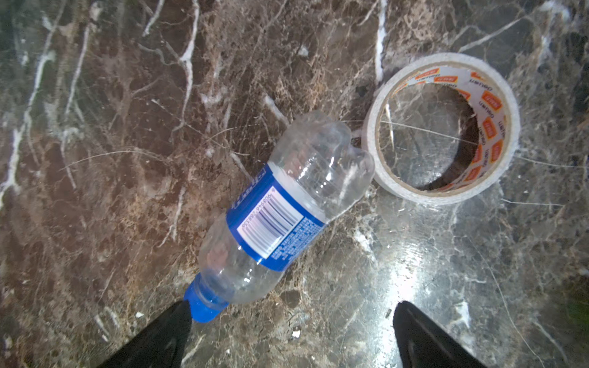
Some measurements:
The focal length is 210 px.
(1) hand right of the tape roll at [461, 72]? True or false?
Solution: false
(2) Taking the blue cap at [207, 304] as the fixed target, in which direction, right or left, must the bottle at [313, 179] travel within the frame?
Solution: left
(3) Direction in the image for moving the tape roll at [461, 72] to the blue cap at [207, 304]? Answer up or down.
Solution: down
